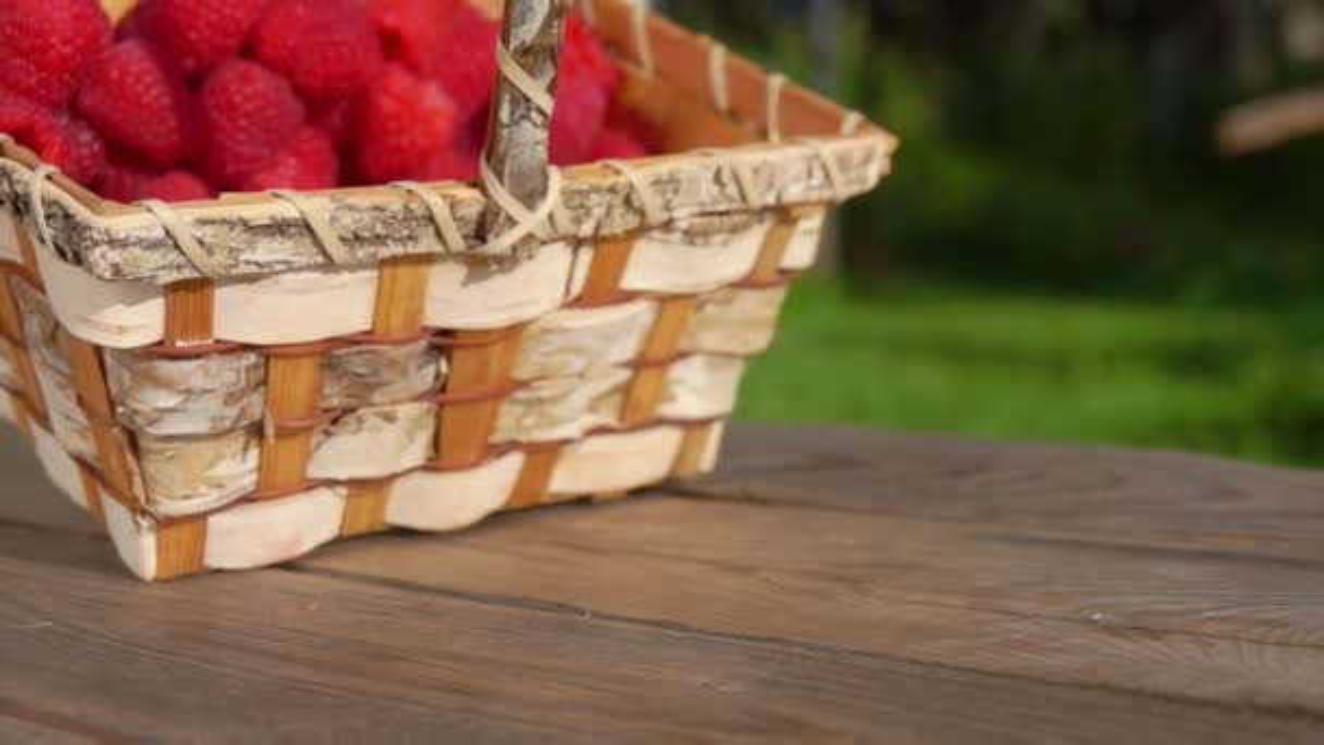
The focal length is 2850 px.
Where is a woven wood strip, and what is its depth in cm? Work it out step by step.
Location: (101, 417)
Edge pixels: (75, 338), (125, 493)
Size in pixels = √((125 − 75)² + (493 − 338)²) = 163 px
Real size ≈ 2.7 cm
Depth = focal length × real size / size in pixels = 2850 × 2.7 / 163 = 47.2 cm
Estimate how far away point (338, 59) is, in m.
0.493
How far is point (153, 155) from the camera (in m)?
0.490
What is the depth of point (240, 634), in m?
0.456
